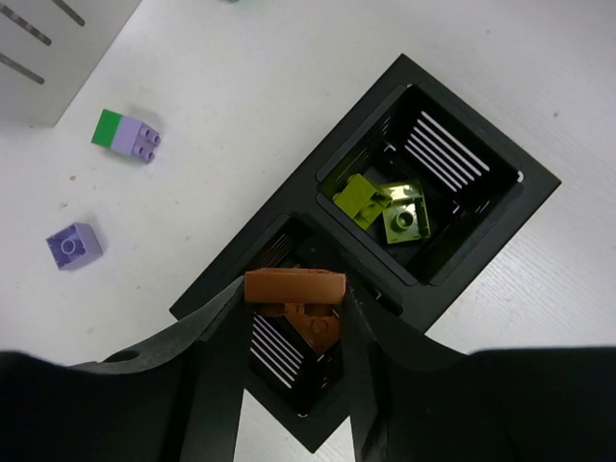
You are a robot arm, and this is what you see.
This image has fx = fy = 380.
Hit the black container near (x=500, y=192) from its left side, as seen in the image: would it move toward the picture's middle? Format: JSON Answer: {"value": "no"}
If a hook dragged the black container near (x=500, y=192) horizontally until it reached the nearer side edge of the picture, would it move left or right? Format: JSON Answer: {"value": "right"}
